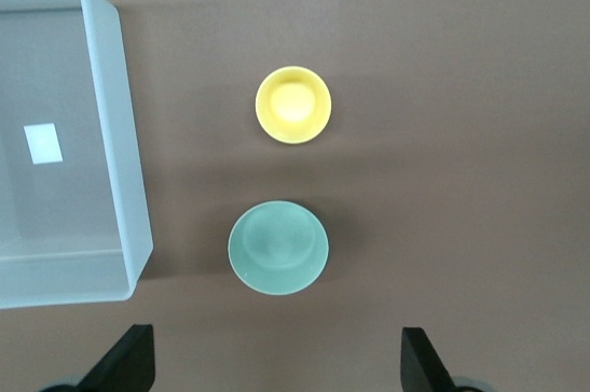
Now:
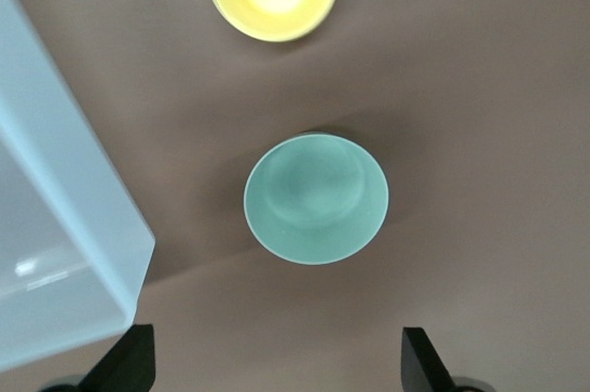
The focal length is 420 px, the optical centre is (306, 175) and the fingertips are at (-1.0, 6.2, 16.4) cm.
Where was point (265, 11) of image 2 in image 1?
[280, 119]
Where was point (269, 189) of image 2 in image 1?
[247, 232]
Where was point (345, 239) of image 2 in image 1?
[291, 281]
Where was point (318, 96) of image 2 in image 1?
[298, 179]
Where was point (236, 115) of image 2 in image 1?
[241, 177]
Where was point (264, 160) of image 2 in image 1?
[250, 212]
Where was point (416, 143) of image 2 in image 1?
[355, 228]
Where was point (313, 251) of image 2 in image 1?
[267, 284]
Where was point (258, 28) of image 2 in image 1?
[273, 129]
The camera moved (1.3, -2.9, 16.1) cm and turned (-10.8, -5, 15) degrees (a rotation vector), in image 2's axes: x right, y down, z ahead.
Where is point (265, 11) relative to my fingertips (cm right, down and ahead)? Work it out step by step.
In image 1: (280, 119)
Lens distortion: small
Corrected for the turn = (280, 119) rotated by (10.8, 5, -15) degrees = (291, 41)
Disparity in y = 41 - 11 = 30 px
Pixels from centre = 41 - 175 = -134 px
Depth = (focal length · move down - pixels from centre · move ahead) / disparity = (420 · (-2.9) - (-134) · 16.1) / 30 = (-1218 - (-2157.4)) / 30 = 939.4 / 30 = 31.3 cm
Right of the camera ≈ -3.0 cm
Down from the camera ≈ -12.4 cm
From the fingertips = (right, down, depth) - fingertips = (-3.0, -12.4, 31.3) - (-1.0, 6.2, 16.4) = (-2.0, -18.6, 14.9) cm
Is that point where the fingertips would close? no
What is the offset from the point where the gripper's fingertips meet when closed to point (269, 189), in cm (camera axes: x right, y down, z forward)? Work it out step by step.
In image 1: (247, 232)
Lens distortion: small
Corrected for the turn = (247, 232) rotated by (10.8, 5, -15) degrees = (290, 162)
Disparity in y = 162 - 189 = -27 px
Pixels from centre = 162 - 175 = -13 px
Depth = (focal length · move down - pixels from centre · move ahead) / disparity = (420 · (-2.9) - (-13) · 16.1) / (-27) = (-1218 - (-209.3)) / (-27) = -1008.7 / (-27) = 37.4 cm
Right of the camera = (x - centre x) · depth / focal length = (269 - 306) · 37.4 / 420 = -3.3 cm
Down from the camera = (y - centre y) · depth / focal length = (189 - 175) · 37.4 / 420 = 1.2 cm
From the fingertips = (right, down, depth) - fingertips = (-3.3, 1.2, 37.4) - (-1.0, 6.2, 16.4) = (-2.3, -5.0, 21.0) cm
Is that point where the fingertips would close? no
